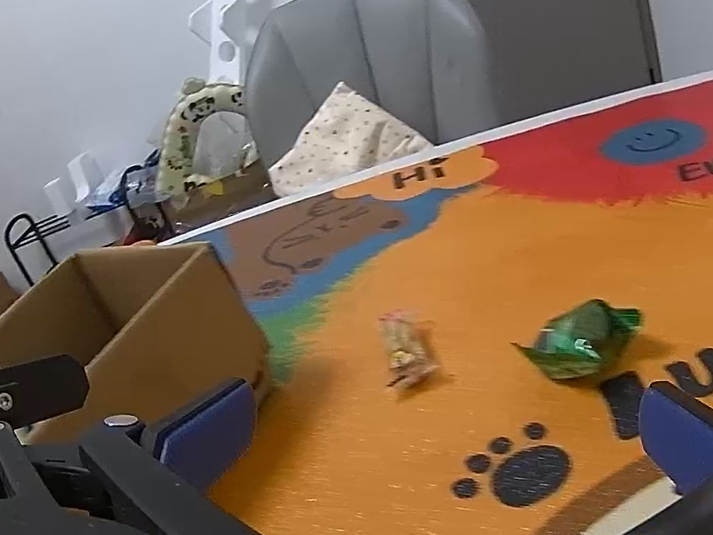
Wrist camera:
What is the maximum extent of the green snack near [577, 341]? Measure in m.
0.058 meters.
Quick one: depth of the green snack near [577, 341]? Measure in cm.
28.0 centimeters.
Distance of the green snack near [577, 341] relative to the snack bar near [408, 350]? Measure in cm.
10.0 centimeters.
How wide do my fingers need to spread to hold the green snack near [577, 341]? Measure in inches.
1.2 inches.
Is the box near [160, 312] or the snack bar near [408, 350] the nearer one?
The box.
